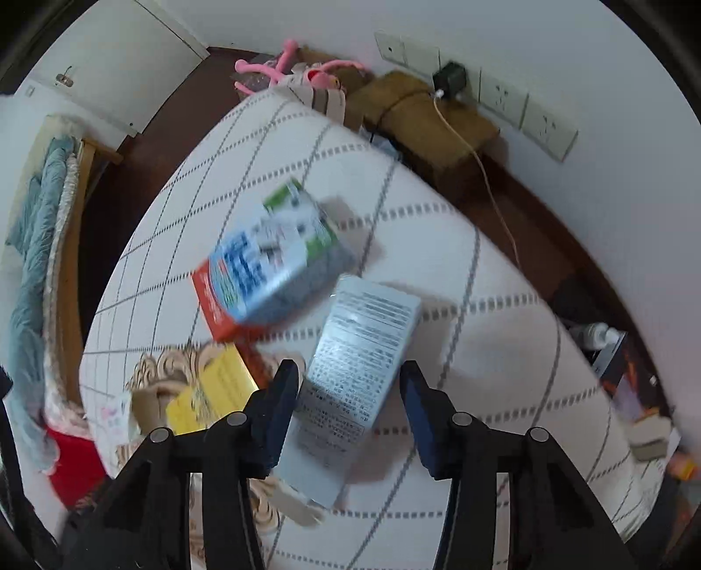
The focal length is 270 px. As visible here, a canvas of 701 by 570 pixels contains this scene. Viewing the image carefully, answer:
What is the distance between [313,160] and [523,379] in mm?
183

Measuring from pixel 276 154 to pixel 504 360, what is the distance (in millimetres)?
201

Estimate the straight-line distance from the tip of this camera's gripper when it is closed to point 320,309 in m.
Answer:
0.04

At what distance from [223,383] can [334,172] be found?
0.15 metres

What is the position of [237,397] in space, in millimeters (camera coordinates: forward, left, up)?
(145, 66, -59)

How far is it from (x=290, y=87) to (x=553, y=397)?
37.4cm

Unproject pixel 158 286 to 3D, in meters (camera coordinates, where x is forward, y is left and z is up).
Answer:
(0.205, 0.175, 0.010)

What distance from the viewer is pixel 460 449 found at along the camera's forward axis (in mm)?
66

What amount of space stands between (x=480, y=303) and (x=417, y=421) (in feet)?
0.22

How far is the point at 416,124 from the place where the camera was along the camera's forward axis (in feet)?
1.28

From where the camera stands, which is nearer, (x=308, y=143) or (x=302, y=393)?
(x=302, y=393)

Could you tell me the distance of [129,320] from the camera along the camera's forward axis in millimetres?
219

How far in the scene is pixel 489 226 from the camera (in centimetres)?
53.6

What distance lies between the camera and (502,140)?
1.270ft

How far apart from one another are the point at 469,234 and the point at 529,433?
10.3 centimetres

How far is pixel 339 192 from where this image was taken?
15.6 centimetres

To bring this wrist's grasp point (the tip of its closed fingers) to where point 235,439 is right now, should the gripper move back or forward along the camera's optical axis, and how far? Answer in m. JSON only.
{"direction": "back", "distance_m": 0.063}

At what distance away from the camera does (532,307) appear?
114 millimetres

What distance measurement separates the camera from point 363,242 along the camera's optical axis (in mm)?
146

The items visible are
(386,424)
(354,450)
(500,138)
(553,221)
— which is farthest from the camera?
(553,221)

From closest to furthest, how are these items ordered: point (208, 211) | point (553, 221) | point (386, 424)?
point (386, 424) → point (208, 211) → point (553, 221)

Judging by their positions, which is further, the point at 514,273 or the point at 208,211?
the point at 208,211

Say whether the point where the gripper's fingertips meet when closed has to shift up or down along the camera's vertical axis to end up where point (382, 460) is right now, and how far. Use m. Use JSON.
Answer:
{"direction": "down", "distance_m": 0.051}

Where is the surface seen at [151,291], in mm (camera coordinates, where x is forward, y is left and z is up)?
(209, 188, 6)

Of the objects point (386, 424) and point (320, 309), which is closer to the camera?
point (386, 424)

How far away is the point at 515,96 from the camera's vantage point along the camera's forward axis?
10.66 inches

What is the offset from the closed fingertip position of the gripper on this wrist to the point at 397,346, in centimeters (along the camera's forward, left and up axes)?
(-1.9, -1.9, 1.6)
